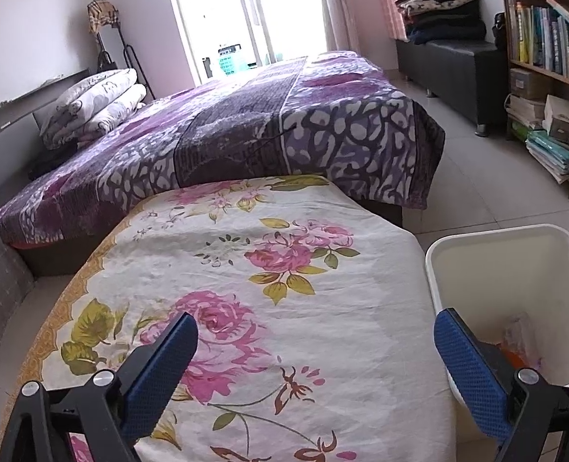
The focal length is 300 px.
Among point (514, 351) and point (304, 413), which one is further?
point (514, 351)

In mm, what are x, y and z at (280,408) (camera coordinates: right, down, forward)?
(-7, 155, 232)

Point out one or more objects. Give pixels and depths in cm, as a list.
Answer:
- floral cloth [273, 300]: 33.4 cm
- bin [567, 270]: 26.0 cm
- purple blanket [249, 128]: 61.5 cm

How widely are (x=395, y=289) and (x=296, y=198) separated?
0.811 feet

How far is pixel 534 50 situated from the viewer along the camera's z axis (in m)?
0.638

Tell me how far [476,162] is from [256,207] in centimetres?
88.2

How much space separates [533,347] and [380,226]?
325mm

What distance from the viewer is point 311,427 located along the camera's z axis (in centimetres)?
21.0

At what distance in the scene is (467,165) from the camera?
0.916m

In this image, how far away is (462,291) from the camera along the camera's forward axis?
35.6 cm

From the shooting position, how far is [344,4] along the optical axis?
1.819 metres

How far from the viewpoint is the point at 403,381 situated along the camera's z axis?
219 millimetres

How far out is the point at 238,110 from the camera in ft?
2.380

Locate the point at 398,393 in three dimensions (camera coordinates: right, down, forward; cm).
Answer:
(9.2, 13.6, 21.2)

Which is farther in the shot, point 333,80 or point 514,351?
point 333,80

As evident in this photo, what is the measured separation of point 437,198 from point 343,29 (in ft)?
6.141

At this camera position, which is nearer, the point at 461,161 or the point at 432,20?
the point at 461,161

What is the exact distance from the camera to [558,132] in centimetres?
59.2
